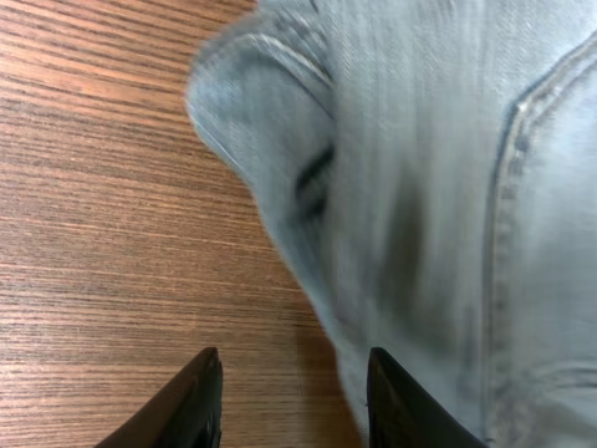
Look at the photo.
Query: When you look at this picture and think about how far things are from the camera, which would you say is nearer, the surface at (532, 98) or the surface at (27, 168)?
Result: Comparing the surface at (532, 98) and the surface at (27, 168), the smaller distance from the camera belongs to the surface at (27, 168).
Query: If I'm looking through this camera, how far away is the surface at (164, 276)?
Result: The camera is separated from the surface at (164, 276) by 13.7 cm.
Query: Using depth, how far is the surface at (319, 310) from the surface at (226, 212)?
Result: distance from the surface at (319, 310) to the surface at (226, 212) is roughly 5.3 cm
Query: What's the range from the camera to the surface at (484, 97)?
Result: The estimated depth of the surface at (484, 97) from the camera is 14.4 cm.
